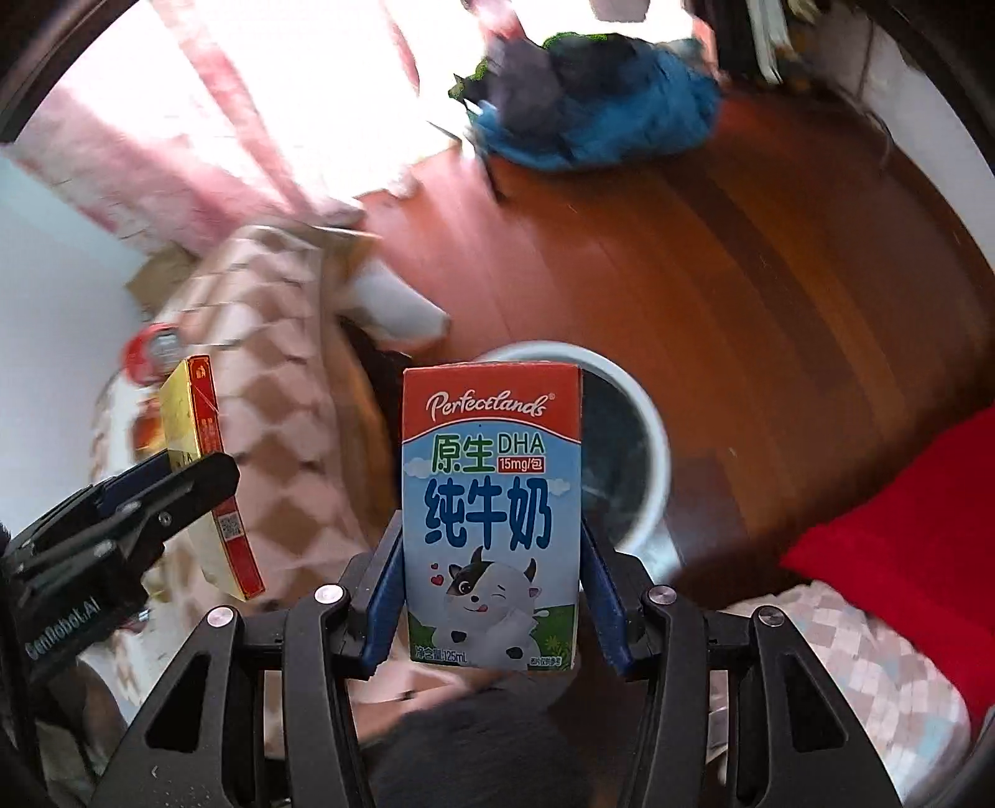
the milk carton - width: 5.0 centimetres
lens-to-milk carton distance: 10.5 centimetres
